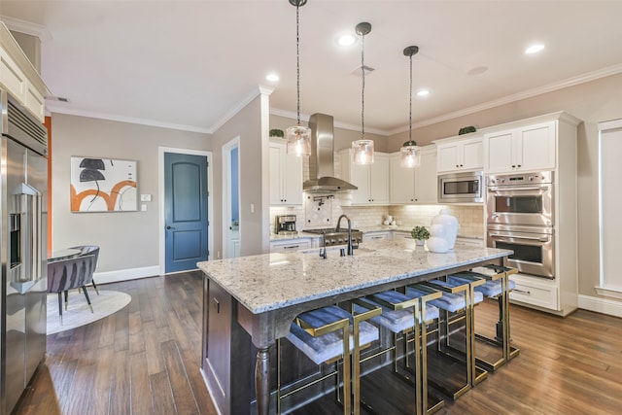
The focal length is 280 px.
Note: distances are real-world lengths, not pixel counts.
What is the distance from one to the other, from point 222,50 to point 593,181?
4434 mm

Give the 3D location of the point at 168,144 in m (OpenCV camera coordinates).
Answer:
(-2.60, -1.15, 5.20)

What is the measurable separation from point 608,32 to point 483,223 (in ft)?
8.21

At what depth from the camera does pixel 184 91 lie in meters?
3.73

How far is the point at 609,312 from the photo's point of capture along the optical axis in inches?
130

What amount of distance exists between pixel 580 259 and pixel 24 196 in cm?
549

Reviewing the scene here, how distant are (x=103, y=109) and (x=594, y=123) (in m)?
6.63

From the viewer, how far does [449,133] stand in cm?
483

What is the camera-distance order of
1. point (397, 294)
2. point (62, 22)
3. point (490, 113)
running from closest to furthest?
point (397, 294)
point (62, 22)
point (490, 113)

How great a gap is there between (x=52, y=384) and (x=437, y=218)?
3.28 meters

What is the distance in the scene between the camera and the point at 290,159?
14.1 feet

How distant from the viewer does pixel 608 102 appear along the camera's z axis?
129 inches

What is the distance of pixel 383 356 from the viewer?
90.4 inches

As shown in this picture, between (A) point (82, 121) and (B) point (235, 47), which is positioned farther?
(A) point (82, 121)

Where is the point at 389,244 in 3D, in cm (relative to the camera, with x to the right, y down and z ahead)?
(80, 38, 293)

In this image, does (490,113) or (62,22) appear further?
(490,113)

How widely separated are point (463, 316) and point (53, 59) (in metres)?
4.83

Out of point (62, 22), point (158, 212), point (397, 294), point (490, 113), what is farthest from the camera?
point (158, 212)

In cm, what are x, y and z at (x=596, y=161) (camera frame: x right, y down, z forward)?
(338, -54, 338)

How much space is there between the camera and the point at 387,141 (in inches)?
236

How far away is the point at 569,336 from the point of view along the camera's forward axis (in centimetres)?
279

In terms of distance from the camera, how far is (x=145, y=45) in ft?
8.60
